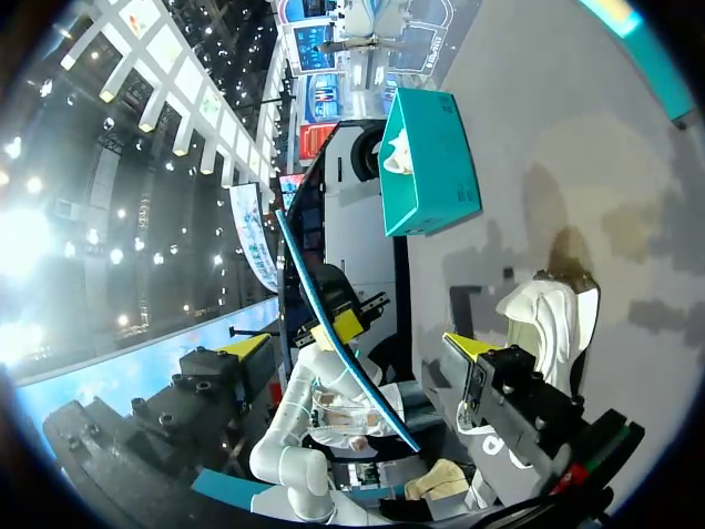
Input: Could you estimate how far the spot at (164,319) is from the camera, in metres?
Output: Roughly 3.940 m.
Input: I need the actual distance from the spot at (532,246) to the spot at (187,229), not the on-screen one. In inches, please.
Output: Roughly 251.4 in in a straight line.
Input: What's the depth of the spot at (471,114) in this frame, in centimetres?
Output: Close to 36.6 cm.
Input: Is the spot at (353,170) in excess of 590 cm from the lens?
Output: No
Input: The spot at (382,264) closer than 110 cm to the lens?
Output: No
